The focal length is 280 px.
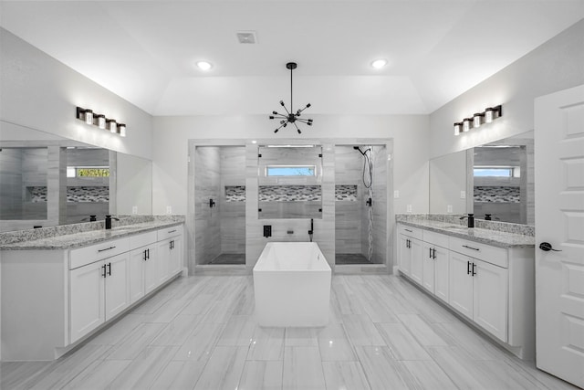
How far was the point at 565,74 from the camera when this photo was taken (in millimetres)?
2426

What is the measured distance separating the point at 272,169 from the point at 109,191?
252 centimetres

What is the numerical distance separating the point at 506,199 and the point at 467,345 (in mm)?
1670

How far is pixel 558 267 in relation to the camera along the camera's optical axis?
2.02 m

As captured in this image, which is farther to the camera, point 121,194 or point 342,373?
point 121,194

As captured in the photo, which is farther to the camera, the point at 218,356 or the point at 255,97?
the point at 255,97

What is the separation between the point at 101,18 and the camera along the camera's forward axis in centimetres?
275

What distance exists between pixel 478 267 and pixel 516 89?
193 centimetres

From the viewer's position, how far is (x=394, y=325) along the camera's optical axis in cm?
284

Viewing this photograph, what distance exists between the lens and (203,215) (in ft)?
17.2

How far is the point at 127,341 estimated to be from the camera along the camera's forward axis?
256 cm

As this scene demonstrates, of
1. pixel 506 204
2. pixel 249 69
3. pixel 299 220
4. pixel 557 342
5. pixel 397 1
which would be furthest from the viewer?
pixel 299 220

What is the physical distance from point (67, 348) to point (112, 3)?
3.07 meters

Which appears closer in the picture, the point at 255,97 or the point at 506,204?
the point at 506,204

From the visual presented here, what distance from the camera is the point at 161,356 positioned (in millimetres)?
2293

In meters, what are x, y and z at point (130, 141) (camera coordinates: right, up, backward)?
(-2.43, 0.81, -4.20)

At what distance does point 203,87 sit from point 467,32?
3525 mm

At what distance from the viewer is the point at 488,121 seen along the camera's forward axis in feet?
11.0

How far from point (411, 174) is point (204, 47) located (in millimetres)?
3659

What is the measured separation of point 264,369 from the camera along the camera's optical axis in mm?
2113

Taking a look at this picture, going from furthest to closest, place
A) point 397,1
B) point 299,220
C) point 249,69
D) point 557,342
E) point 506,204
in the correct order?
point 299,220 → point 249,69 → point 506,204 → point 397,1 → point 557,342

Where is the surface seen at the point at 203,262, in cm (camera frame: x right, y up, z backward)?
(-164, -125, -516)

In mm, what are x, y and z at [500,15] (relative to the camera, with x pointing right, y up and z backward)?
(1948, 1671, -2609)
